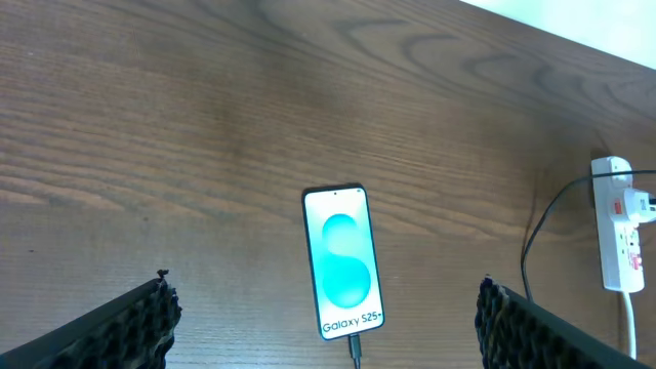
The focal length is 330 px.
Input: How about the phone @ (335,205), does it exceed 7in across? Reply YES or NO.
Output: NO.
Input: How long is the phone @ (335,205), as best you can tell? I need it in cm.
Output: 16.1cm.
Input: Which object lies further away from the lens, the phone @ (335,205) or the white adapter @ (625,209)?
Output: The white adapter.
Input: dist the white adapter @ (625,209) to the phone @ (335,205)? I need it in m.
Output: 0.427m.
